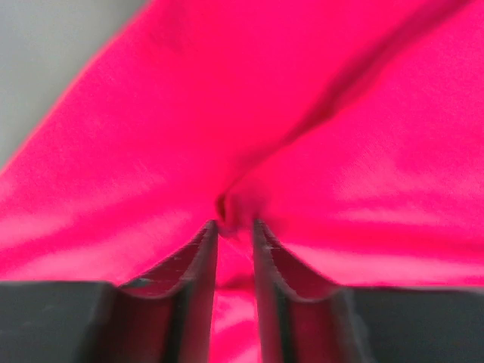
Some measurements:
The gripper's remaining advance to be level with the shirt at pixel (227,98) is 3 cm.
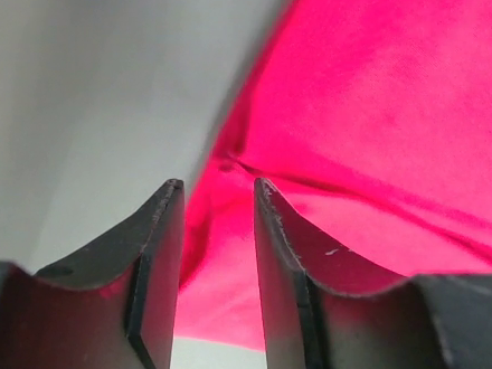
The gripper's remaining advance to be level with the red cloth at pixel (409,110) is 5 cm.
